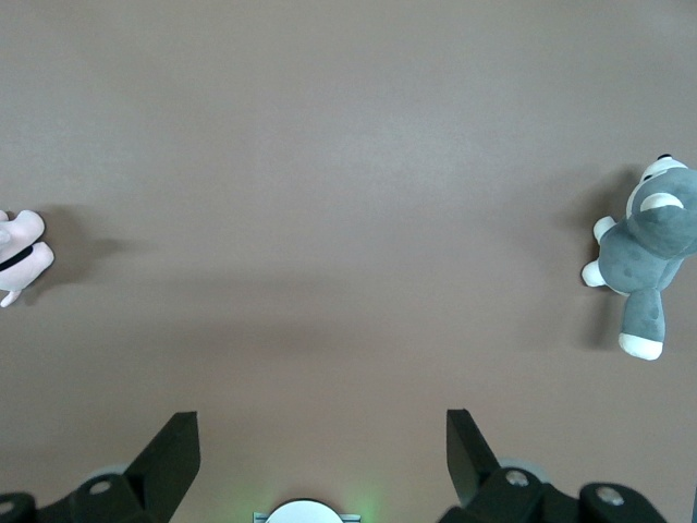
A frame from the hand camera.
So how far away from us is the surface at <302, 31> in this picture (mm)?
Roughly 616 mm from the viewpoint.
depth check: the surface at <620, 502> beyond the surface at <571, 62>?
no
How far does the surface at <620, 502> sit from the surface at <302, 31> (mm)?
About 669 mm, straight-line.
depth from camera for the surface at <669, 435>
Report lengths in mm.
It's about 712 mm away.
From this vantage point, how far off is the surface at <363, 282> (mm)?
Roughly 670 mm.
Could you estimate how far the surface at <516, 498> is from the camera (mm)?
97 mm, roughly.
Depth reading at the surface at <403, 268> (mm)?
It's 667 mm away.
